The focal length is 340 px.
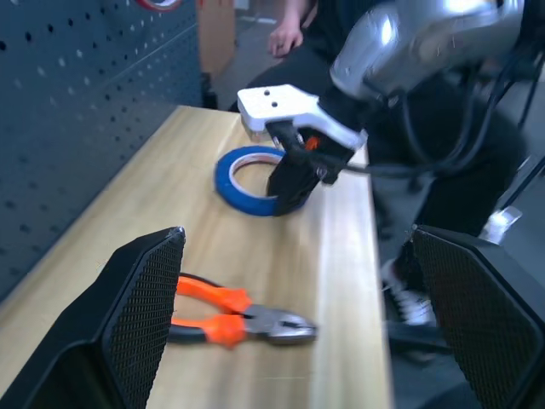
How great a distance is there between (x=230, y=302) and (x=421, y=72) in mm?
226

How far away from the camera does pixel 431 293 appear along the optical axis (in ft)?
0.312

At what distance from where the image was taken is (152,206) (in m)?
0.343

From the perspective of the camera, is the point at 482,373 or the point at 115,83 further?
the point at 115,83

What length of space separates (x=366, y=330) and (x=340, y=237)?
10.1cm

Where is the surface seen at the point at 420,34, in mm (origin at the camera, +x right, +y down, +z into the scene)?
(102, -119, 230)

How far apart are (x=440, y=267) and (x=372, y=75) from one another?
0.212 metres

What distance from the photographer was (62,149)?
28.4 centimetres

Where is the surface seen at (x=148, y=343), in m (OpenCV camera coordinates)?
(-0.028, 0.031, 0.074)

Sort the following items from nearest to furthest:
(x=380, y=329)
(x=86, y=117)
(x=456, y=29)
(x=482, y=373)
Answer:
(x=482, y=373)
(x=456, y=29)
(x=380, y=329)
(x=86, y=117)

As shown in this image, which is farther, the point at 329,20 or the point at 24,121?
the point at 329,20

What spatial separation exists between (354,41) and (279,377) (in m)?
0.259

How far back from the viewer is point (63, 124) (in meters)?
0.280

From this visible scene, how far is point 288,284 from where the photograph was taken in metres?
0.290

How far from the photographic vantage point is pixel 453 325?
82 millimetres

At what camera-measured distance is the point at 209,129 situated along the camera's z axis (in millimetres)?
475

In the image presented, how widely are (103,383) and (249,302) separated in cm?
20.2

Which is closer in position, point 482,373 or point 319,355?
point 482,373

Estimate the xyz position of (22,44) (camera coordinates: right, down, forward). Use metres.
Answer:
(-0.171, -0.111, 0.226)

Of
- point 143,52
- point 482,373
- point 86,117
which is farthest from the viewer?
point 143,52

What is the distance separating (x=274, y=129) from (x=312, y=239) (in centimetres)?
11.5

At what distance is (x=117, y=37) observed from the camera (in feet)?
1.089

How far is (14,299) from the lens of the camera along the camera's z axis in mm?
252
